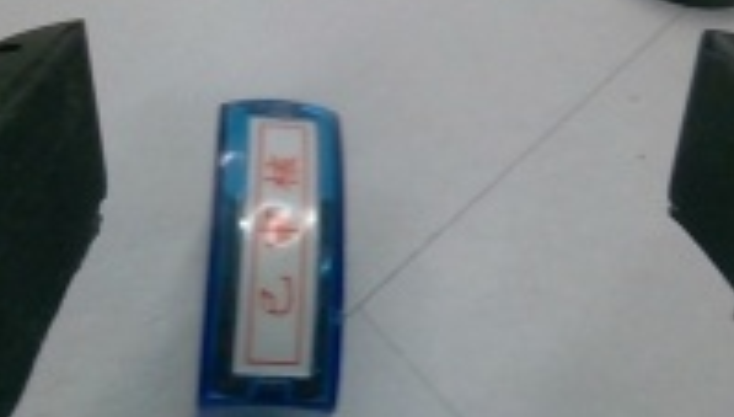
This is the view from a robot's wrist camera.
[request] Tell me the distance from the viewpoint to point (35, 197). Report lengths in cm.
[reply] ~8.9 cm
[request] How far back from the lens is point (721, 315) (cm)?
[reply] ~18.8 cm
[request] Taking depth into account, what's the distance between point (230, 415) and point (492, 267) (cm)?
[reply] ~7.9 cm
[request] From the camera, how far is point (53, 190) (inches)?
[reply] ~3.7 in
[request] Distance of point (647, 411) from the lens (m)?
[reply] ~0.175 m
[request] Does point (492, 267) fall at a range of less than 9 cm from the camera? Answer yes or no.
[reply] no
